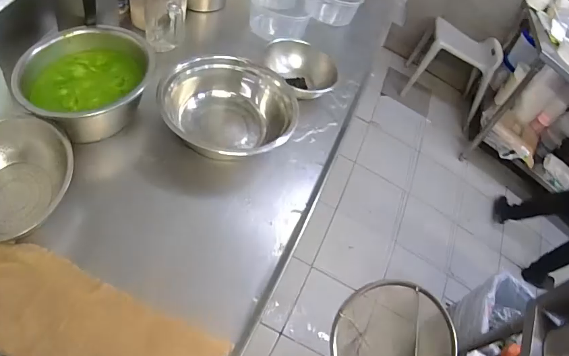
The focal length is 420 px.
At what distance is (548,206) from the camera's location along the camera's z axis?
7.807ft

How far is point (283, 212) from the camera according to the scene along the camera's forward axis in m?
0.676

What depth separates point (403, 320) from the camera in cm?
56.0

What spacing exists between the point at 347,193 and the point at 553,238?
1.472 m

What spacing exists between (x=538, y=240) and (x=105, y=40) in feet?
8.122

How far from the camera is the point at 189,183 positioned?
0.687 meters

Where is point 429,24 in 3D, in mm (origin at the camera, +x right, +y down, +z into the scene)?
(1071, -1132, 2744)

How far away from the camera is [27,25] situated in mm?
743

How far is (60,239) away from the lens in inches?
23.50

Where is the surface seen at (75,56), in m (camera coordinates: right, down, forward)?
(-0.374, -0.246, 0.690)

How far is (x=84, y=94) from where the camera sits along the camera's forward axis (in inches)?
25.26

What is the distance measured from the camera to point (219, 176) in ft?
2.302

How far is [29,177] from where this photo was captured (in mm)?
586

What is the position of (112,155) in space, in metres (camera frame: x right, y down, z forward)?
(-0.304, -0.048, 0.703)
